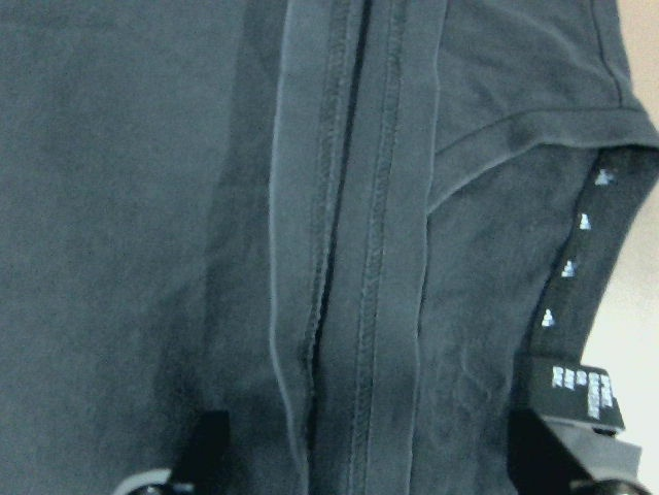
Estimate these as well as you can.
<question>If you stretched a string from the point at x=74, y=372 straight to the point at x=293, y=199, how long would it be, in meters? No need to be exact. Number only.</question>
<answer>0.09</answer>
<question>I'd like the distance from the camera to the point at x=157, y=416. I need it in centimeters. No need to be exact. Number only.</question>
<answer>15</answer>
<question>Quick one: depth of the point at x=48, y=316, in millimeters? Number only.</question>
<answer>148</answer>
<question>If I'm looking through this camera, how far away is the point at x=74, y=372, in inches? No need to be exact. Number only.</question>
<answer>6</answer>
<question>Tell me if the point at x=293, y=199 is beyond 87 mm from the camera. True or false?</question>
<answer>true</answer>
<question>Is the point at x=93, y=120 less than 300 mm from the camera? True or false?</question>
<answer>true</answer>
